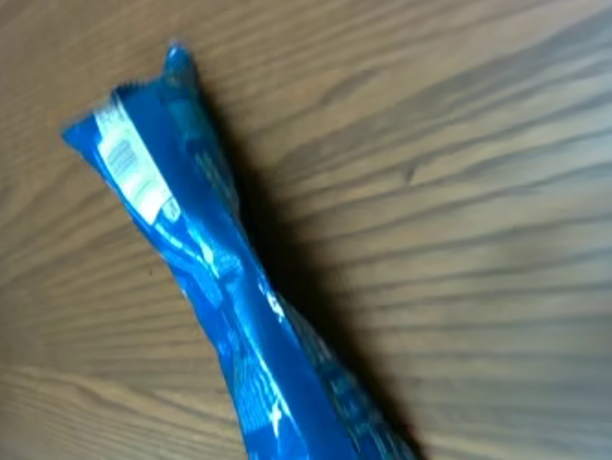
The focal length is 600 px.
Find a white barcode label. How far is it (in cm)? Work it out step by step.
Location: (136, 175)
Edges: (100, 111), (157, 214)
Span in the image = sqrt((157 - 100)**2 + (214 - 111)**2) = 118 px
Physical span ~ 4.2 cm
Distance = focal length * physical span / span in the image = 600 * 4.2 / 118 = 21.4 cm
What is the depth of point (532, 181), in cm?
16.1
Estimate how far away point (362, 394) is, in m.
0.20
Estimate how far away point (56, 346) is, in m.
0.36
